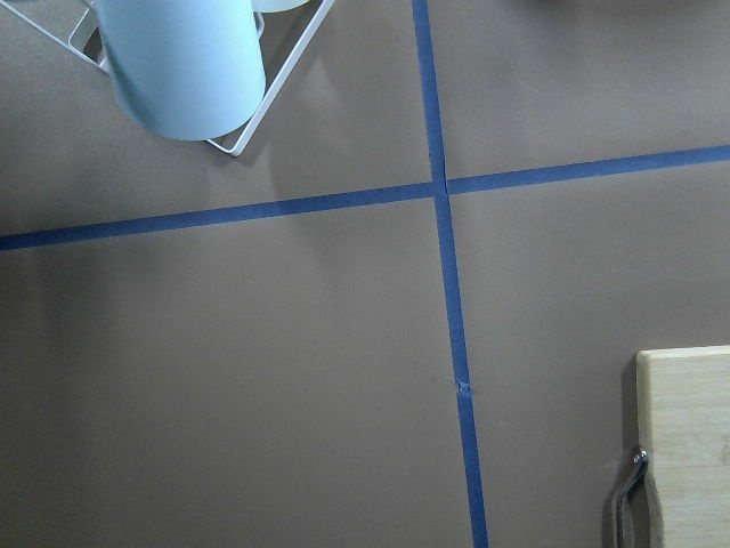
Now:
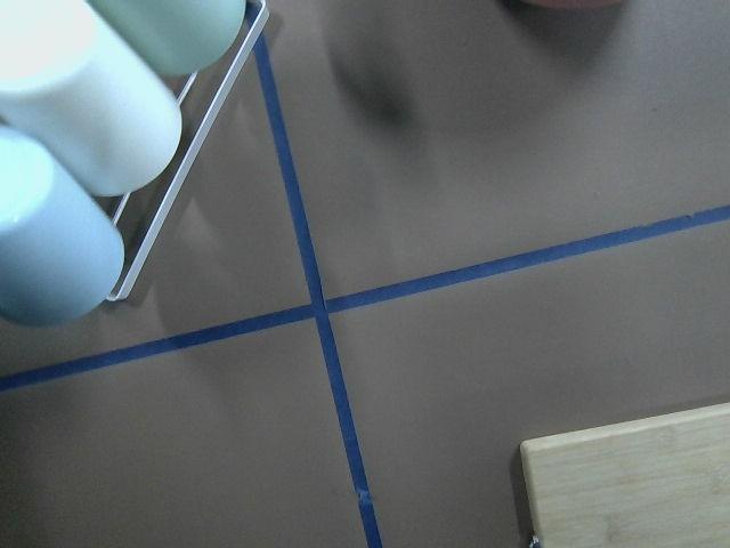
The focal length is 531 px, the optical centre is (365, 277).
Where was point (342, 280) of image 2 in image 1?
[468, 160]
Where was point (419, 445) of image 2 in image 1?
[528, 343]
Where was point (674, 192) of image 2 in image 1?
out of view
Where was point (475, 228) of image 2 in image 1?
[617, 119]
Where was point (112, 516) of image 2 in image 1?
[201, 379]
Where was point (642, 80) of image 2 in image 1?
out of view
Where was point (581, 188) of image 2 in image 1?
out of view
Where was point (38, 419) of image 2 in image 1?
[135, 271]
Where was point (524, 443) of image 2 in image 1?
[642, 352]
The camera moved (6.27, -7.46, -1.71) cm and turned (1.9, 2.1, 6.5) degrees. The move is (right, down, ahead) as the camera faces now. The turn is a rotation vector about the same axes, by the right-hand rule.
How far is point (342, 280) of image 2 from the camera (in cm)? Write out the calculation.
Match in image 1: (468, 160)
Lens distortion: small
Corrected for the turn = (468, 160) rotated by (-1.9, -2.1, -6.5) degrees = (435, 169)
Shift in y = 169 - 280 = -111 px
Pixels from centre = 169 - 277 = -108 px
Depth = (focal length * move down - pixels from centre * move ahead) / shift = (531 * (-7.46) - (-108) * (-1.71)) / (-111) = (-3961.26 - 184.68) / (-111) = -4145.94 / (-111) = 37.4 cm
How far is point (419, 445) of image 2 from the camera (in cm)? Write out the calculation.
Match in image 1: (528, 343)
Lens distortion: small
Corrected for the turn = (528, 343) rotated by (-1.9, -2.1, -6.5) degrees = (515, 342)
Shift in y = 342 - 445 = -103 px
Pixels from centre = 342 - 277 = 65 px
Depth = (focal length * move down - pixels from centre * move ahead) / shift = (531 * (-7.46) - 65 * (-1.71)) / (-103) = (-3961.26 - (-111.15)) / (-103) = -3850.11 / (-103) = 37.4 cm
